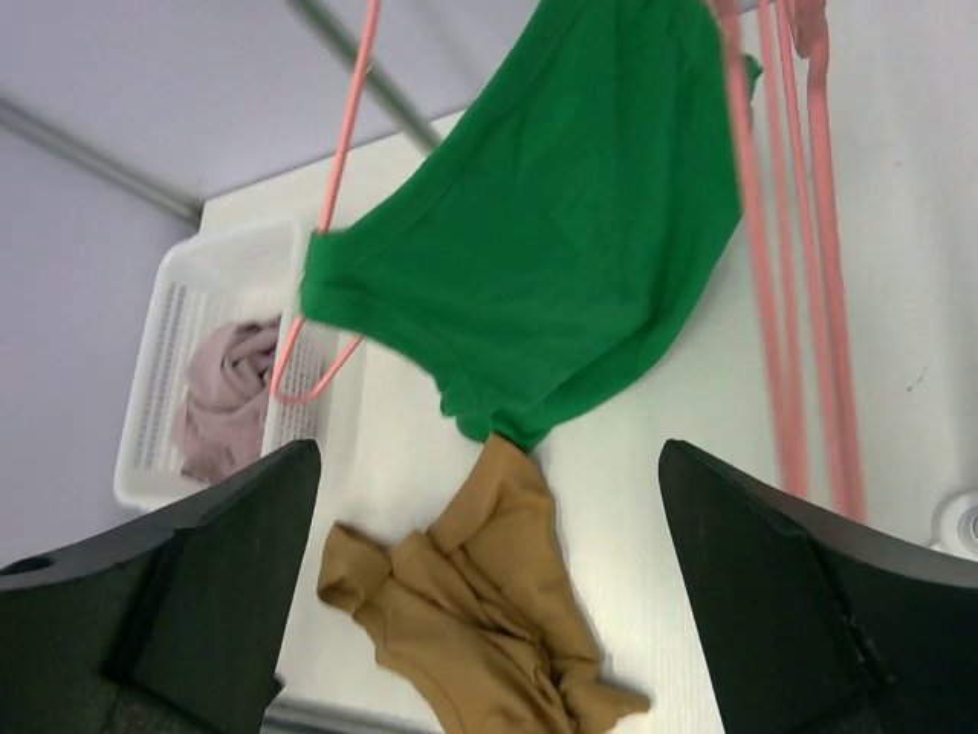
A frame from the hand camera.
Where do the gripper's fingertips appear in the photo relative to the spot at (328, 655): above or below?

The gripper's fingertips appear above the spot at (328, 655) in the photo.

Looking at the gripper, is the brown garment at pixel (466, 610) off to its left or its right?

Left!

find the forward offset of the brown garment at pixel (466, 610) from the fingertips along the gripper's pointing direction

4.2 in from the fingertips.

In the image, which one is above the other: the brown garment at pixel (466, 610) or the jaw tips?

The jaw tips appear above the brown garment at pixel (466, 610) in the image.

